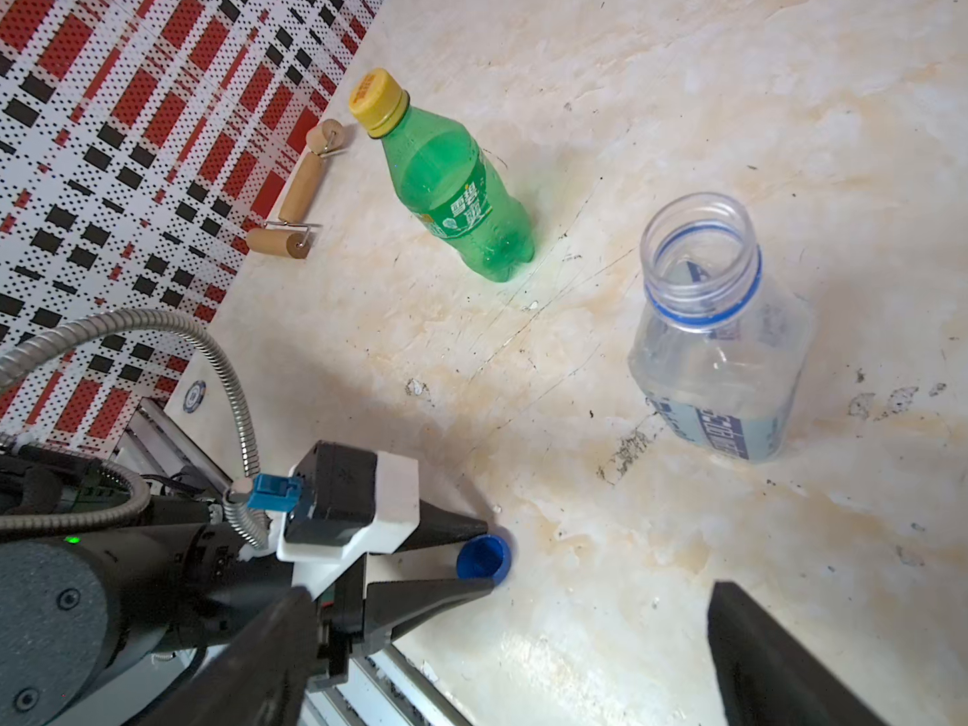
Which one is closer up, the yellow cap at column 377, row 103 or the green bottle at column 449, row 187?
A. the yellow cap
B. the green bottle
A
